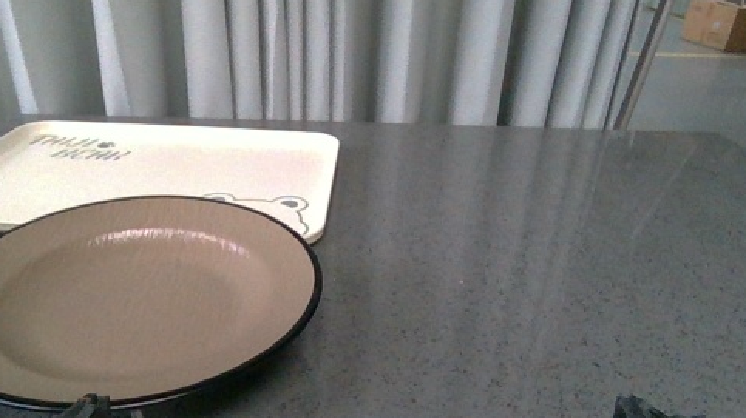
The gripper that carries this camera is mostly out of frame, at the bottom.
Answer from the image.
Operator: Sideways adjustment for the plate seen at (136, 300)?
Robot: Measured left/right from the fingertips, the plate seen at (136, 300) sits 11.5 cm left.
Operator: If the gripper moves 40 cm in the direction it points, is it still short of the plate seen at (136, 300), or not? True or false?
Robot: False
